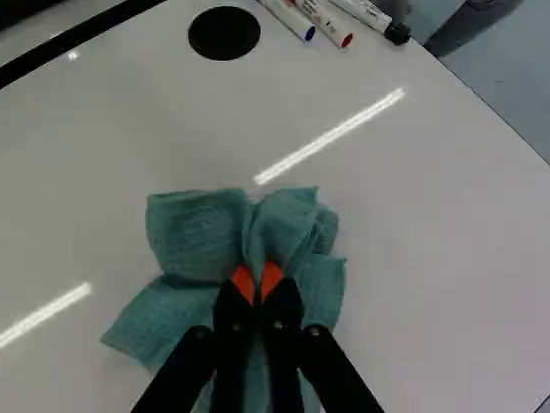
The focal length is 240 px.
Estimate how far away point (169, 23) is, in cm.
30.0
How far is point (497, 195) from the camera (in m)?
0.237
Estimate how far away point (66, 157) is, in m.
0.254
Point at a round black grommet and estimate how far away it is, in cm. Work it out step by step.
Pixel: (225, 32)
Edges: (188, 33), (260, 33)
Apparent span = 260 - 188 = 72 px
True span ≈ 9.0 cm
Depth = focal length * true span / apparent span = 240 * 9.0 / 72 = 30.0 cm
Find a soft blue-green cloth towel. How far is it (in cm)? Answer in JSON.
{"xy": [203, 232], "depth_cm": 17.7}
